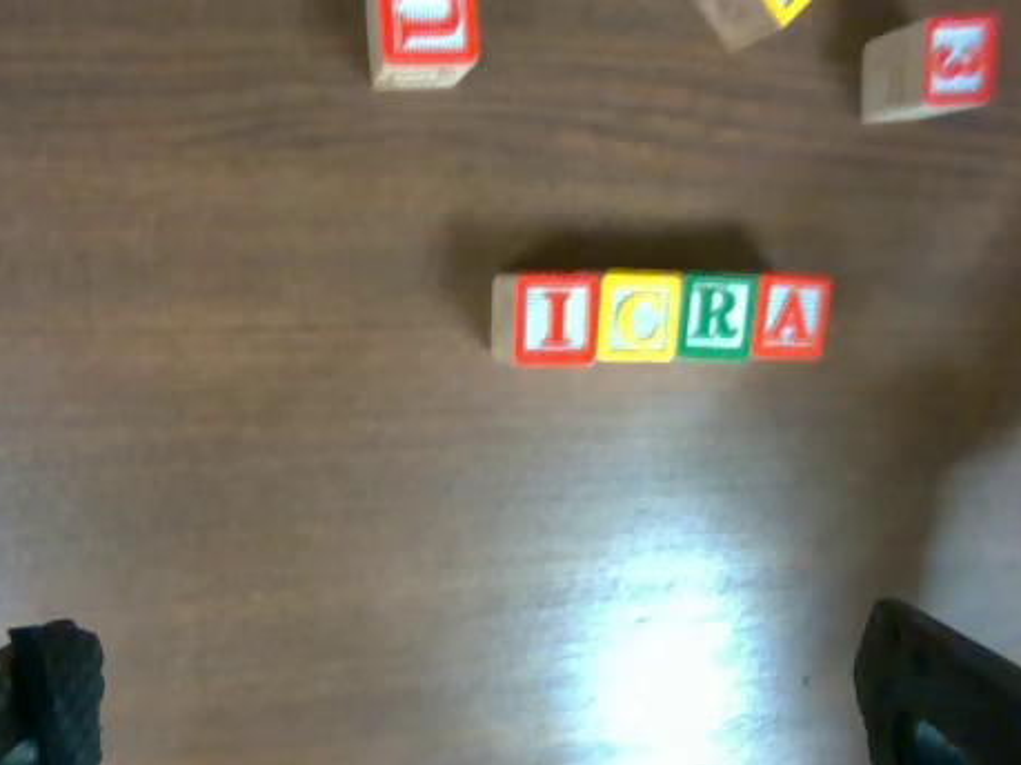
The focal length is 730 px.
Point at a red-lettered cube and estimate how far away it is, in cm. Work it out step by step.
Location: (795, 299)
Edge pixels: (791, 276), (791, 359)
Size in the image = 359 − 276 = 83 px
Real size ≈ 3.0 cm
Distance from the camera = focal length × real size ÷ size in the image = 730 × 3.0 ÷ 83 = 26.4 cm
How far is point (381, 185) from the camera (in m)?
0.254
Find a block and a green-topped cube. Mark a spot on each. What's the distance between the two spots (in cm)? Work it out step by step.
Block: at (408, 63), depth ≈ 22.0 cm
Green-topped cube: at (719, 296), depth ≈ 25.7 cm
Offset in the image plane ≈ 12.7 cm
Depth offset = 25.7 − 22.0 = 3.7 cm
Total distance = √(offset in the image plane² + depth offset²) = √(12.7² + 3.7²) = 13.2 cm
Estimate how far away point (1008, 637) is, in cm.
36.1
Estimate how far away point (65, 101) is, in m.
0.228
